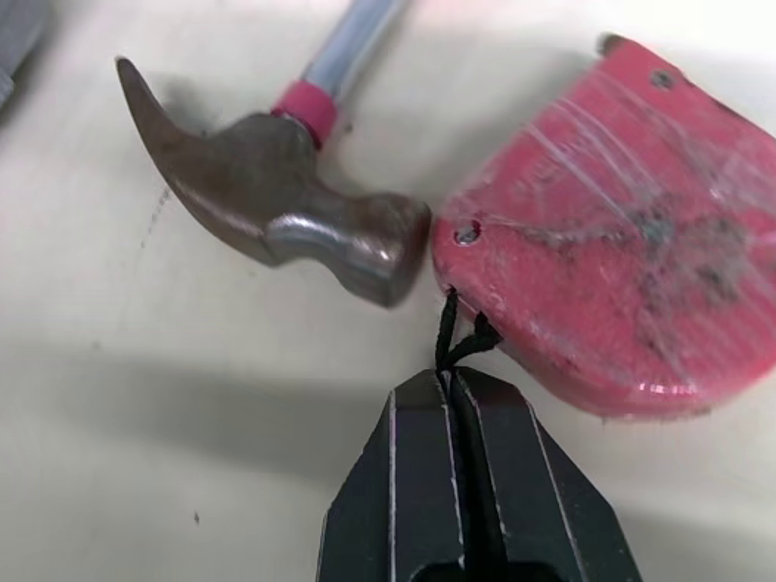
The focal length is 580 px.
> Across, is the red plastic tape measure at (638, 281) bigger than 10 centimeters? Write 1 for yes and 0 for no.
0
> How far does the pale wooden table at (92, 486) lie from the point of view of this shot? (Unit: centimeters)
Approximately 10.1 centimeters.
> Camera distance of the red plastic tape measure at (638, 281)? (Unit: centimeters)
Approximately 8.3 centimeters.
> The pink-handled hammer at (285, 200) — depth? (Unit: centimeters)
Approximately 10.4 centimeters.
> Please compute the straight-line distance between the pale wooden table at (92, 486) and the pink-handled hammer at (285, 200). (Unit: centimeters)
Approximately 6.1 centimeters.
